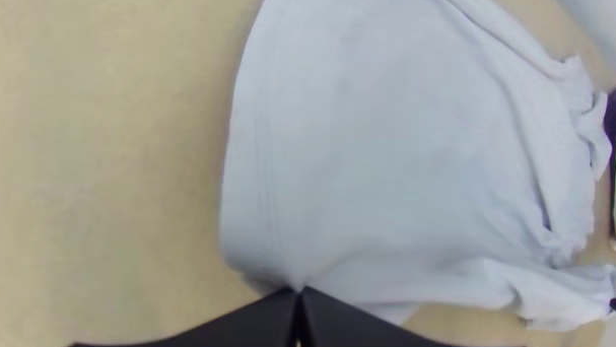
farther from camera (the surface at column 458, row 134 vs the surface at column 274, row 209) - the surface at column 458, row 134
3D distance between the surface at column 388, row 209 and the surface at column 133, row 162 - 20.8 centimetres
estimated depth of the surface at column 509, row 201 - 35.8 centimetres
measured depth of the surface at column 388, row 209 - 29.5 centimetres
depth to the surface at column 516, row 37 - 36.0 centimetres
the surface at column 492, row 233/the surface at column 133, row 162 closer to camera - the surface at column 133, row 162
